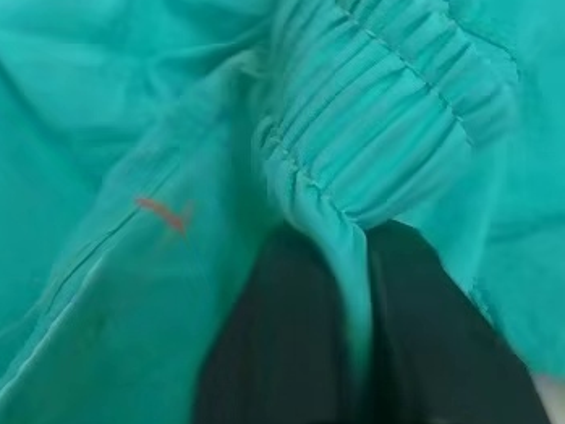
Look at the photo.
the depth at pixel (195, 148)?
The estimated depth of pixel (195, 148) from the camera is 11.0 cm.
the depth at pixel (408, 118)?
The estimated depth of pixel (408, 118) from the camera is 7.8 cm.
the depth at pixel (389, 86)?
The estimated depth of pixel (389, 86) from the camera is 7.9 cm.
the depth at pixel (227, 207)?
The estimated depth of pixel (227, 207) from the camera is 10.5 cm.
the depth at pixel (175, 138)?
The estimated depth of pixel (175, 138) from the camera is 11.3 cm.
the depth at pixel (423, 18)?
The estimated depth of pixel (423, 18) from the camera is 7.9 cm.
